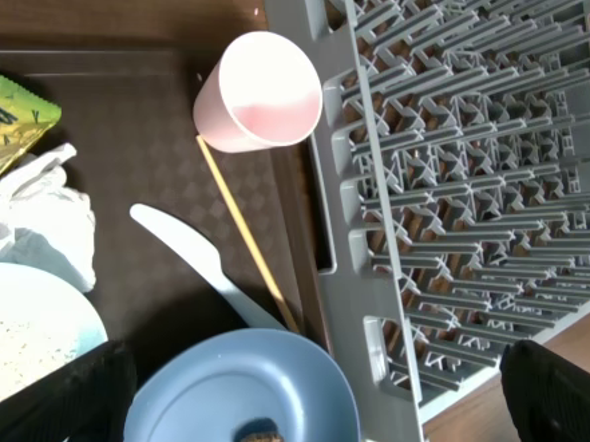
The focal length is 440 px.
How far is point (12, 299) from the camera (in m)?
0.248
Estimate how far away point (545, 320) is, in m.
0.541
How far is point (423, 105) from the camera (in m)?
0.477
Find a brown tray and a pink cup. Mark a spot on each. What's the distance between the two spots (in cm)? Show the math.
Brown tray: at (123, 93), depth ≈ 30.8 cm
Pink cup: at (257, 106), depth ≈ 33.2 cm
Difference in the image plane ≈ 9.2 cm
Depth difference = 33.2 − 30.8 = 2.4 cm
Straight-line distance = √(difference in the image plane² + depth difference²) = √(9.2² + 2.4²) = 9.5 cm
